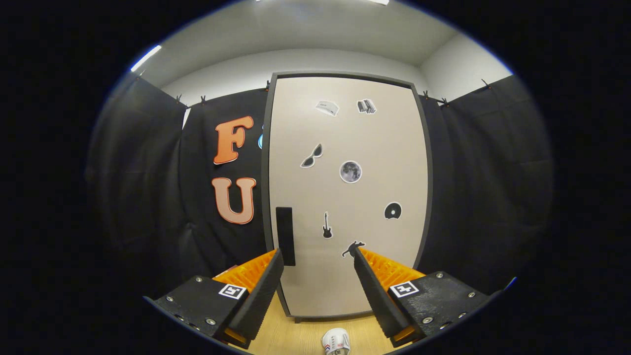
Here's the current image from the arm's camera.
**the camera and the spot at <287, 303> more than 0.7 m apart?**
No.

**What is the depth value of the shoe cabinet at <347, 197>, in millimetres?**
307

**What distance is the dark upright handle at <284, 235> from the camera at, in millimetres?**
294

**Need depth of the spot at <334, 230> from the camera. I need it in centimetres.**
30.7

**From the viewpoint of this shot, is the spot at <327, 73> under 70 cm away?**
Yes.

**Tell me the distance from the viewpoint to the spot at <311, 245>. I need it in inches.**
12.0

